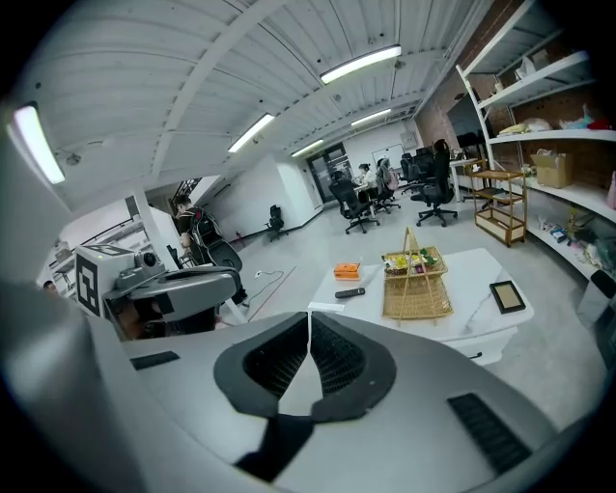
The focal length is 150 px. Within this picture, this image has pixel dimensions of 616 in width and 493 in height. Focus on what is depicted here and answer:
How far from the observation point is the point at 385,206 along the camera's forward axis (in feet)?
10.198

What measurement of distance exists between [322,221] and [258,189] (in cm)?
255.6

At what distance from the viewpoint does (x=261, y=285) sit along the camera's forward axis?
2.182m

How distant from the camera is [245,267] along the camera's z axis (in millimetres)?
3225

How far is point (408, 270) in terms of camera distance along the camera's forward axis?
384 millimetres

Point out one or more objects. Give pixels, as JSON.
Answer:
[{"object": "basket", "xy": [416, 284]}]

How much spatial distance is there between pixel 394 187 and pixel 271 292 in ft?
10.226

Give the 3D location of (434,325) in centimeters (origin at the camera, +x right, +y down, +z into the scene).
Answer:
(44.0, 28.4, 38.4)

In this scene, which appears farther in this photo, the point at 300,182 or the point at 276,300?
the point at 300,182

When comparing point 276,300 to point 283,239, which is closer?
point 276,300

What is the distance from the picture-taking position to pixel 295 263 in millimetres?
2448

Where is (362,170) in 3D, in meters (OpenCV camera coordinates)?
(1.257, -1.754, 3.001)

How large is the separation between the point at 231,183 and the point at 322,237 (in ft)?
14.861

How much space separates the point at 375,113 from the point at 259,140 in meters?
3.174

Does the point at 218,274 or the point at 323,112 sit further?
the point at 323,112

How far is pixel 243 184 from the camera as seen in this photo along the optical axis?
4.968 metres

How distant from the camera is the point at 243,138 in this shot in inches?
85.57

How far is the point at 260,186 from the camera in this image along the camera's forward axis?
4794mm
